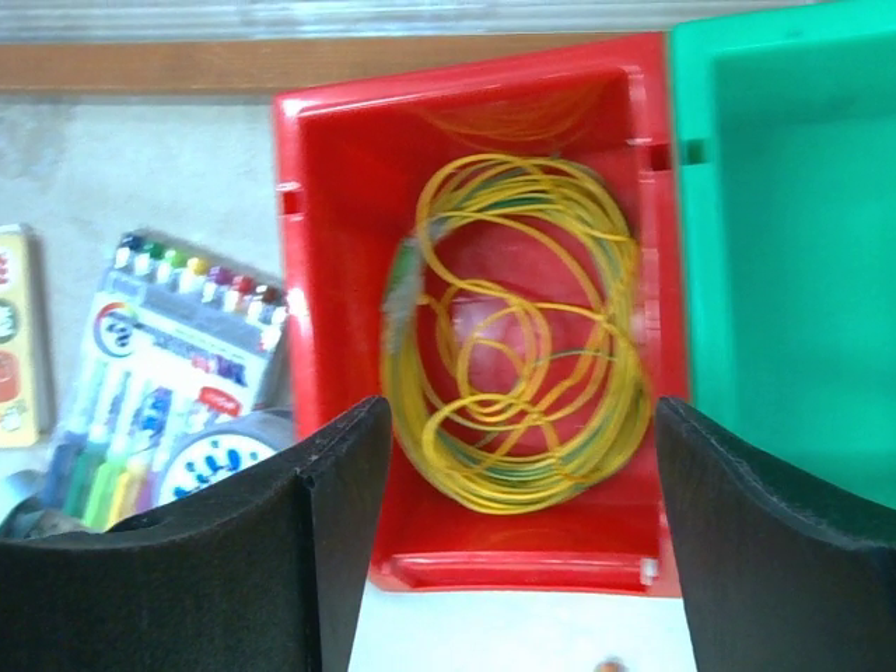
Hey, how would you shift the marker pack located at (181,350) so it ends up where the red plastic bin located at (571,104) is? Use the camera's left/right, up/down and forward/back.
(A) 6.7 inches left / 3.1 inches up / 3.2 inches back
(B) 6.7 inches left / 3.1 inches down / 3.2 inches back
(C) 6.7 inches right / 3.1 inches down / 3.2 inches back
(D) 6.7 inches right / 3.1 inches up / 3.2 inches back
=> (D)
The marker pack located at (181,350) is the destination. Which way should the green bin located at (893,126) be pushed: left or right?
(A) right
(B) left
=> (B)
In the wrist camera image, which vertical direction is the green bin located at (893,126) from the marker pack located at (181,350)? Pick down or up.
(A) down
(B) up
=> (B)
